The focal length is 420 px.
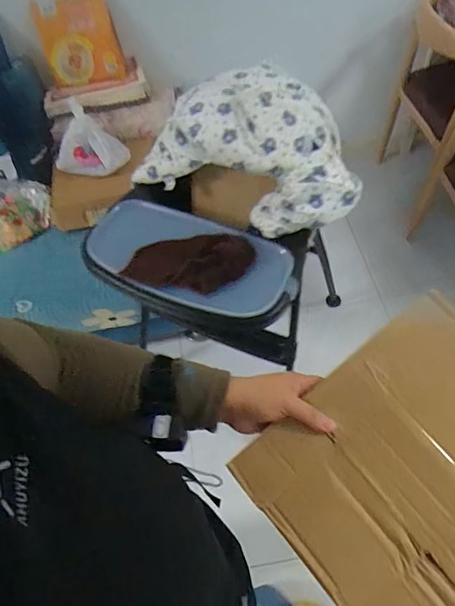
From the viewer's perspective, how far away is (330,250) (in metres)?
1.889

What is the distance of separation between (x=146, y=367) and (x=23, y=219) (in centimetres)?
106.4

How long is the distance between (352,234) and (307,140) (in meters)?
1.201

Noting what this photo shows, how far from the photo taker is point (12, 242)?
1.297 metres

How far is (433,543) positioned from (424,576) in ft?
0.104

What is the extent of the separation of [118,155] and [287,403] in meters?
1.090

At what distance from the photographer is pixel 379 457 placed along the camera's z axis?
0.435 metres

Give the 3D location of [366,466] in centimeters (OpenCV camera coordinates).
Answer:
(14.2, 16.8, 43.4)

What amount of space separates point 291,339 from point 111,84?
95.7 cm

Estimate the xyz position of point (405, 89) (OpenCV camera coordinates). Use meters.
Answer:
(0.735, -0.880, 1.750)

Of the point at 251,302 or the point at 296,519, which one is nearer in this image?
the point at 296,519

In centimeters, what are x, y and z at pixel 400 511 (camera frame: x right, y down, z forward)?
(17.2, 20.7, 42.1)

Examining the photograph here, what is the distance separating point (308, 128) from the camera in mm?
782

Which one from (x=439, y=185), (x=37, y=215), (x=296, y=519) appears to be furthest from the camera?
(x=439, y=185)

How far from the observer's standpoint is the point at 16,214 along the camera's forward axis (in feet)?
4.125

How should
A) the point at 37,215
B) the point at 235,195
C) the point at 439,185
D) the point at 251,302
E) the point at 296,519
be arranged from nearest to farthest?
1. the point at 296,519
2. the point at 251,302
3. the point at 235,195
4. the point at 37,215
5. the point at 439,185

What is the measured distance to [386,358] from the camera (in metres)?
0.456

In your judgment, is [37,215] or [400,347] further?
[37,215]

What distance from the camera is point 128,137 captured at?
141.9cm

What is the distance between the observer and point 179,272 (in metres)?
0.810

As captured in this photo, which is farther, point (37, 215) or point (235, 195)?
point (37, 215)

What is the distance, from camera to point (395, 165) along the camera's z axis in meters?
1.951

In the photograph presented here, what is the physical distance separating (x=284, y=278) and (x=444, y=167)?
94.5 centimetres
